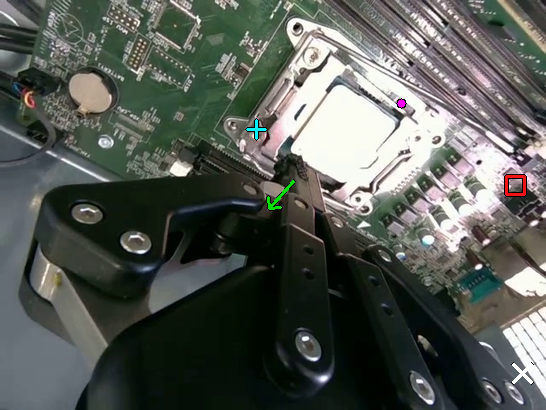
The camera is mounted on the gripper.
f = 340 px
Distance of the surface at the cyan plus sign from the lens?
Around 0.174 m.
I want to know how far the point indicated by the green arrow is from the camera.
It's roughly 0.118 m from the lens.
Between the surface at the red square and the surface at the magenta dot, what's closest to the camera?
The surface at the magenta dot is closest.
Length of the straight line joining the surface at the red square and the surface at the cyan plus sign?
Roughly 0.158 m in a straight line.
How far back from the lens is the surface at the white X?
Approximately 0.198 m.
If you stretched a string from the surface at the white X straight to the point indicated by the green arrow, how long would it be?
Looks like 0.197 m.
